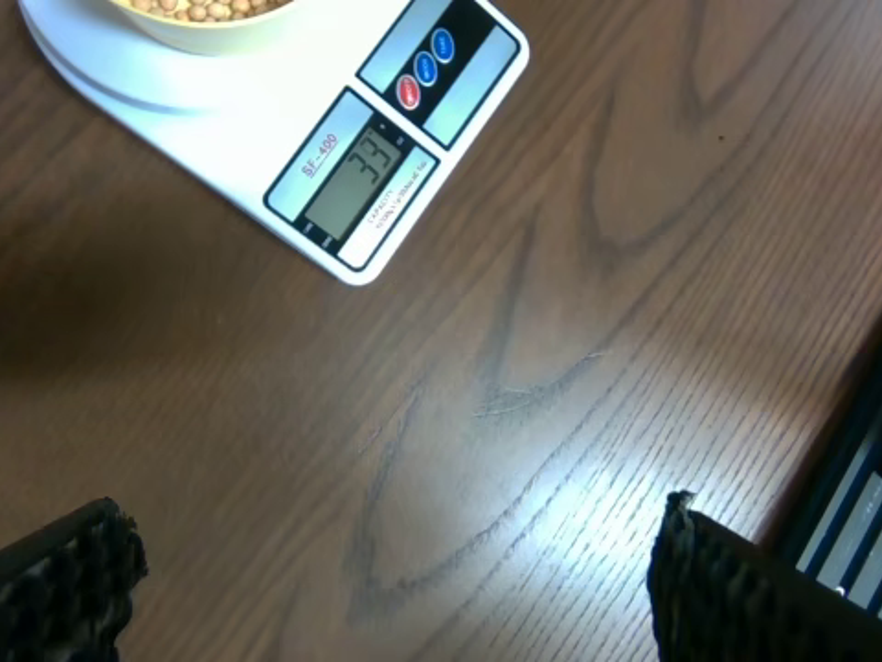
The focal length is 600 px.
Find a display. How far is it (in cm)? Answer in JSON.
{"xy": [373, 155], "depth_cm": 27.7}
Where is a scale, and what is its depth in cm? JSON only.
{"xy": [326, 125], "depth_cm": 27.1}
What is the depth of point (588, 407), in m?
0.304
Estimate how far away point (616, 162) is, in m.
0.313
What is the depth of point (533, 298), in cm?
30.3
